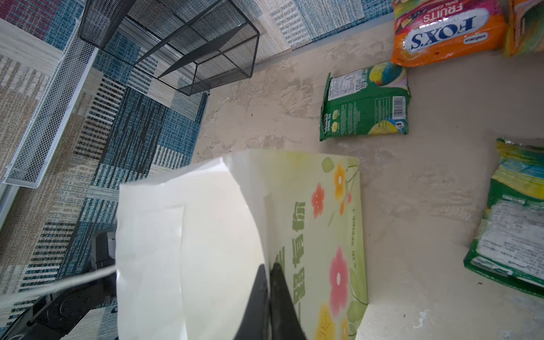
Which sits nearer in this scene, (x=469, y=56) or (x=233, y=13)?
(x=469, y=56)

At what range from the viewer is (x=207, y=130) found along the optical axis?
71.8 cm

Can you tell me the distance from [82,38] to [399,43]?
28.04 inches

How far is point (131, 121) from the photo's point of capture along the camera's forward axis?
0.656m

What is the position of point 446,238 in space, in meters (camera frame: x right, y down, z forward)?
(0.236, 0.088, 0.254)

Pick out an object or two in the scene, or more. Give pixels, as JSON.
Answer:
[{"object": "paper bag", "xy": [191, 235]}]

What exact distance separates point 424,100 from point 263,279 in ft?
1.220

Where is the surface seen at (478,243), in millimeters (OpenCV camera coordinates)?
(243, 82, 222)

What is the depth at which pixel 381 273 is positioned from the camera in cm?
28.6

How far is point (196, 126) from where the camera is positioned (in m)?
0.838

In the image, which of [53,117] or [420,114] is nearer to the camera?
[420,114]

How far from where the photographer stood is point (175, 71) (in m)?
0.754

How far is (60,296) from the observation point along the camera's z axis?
309 mm

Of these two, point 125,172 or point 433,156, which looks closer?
point 433,156

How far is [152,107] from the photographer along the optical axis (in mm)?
704

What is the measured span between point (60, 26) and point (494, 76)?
0.952 metres

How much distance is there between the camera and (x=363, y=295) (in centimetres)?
27.5

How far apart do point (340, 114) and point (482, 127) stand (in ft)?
0.622
